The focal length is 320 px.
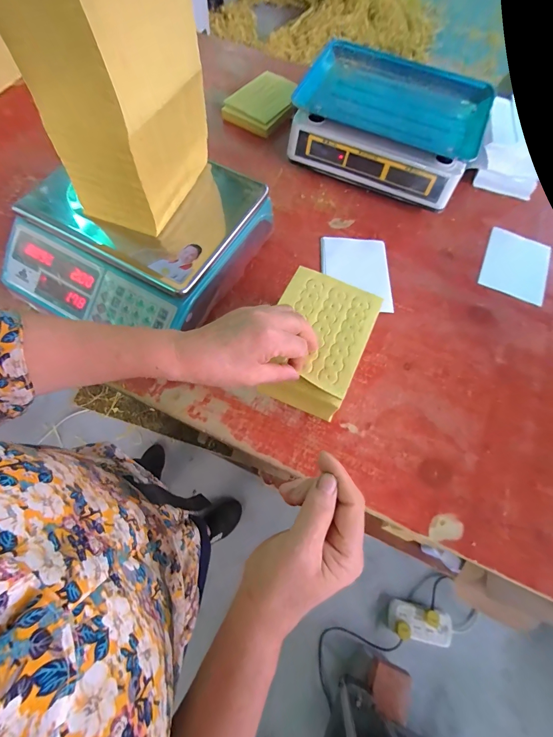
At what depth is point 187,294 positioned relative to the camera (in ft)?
1.357

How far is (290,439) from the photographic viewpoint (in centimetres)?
43.7

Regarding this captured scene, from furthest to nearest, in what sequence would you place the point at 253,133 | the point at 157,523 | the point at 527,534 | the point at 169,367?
the point at 253,133, the point at 527,534, the point at 157,523, the point at 169,367

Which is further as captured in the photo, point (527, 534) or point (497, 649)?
point (497, 649)

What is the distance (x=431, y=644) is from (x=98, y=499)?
1.317m

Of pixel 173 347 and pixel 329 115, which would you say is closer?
pixel 173 347

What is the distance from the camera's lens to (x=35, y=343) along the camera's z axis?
0.268 m

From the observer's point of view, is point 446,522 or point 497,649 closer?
point 446,522

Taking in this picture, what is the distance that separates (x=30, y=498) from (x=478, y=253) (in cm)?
71.7

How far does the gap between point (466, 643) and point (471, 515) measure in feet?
3.579

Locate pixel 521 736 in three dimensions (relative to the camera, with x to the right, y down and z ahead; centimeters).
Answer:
(79.4, 119.0, 102.6)

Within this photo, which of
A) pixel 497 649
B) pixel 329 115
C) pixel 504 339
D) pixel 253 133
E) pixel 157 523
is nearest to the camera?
pixel 157 523

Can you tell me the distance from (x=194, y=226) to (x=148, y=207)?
0.339 ft

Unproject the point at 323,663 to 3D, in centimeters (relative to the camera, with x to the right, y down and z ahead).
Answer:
(15.1, 95.3, 102.5)

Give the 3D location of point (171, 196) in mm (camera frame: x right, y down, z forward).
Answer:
(-145, -238, 439)

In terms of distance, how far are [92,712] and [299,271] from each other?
41.4cm

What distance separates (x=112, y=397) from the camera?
0.998 metres

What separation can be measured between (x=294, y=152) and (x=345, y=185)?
11.6cm

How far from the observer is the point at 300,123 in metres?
0.584

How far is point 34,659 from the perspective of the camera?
14.3cm

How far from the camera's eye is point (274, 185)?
2.062 ft

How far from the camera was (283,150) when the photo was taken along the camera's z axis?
2.162 ft

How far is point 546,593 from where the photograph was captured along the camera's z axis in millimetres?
378
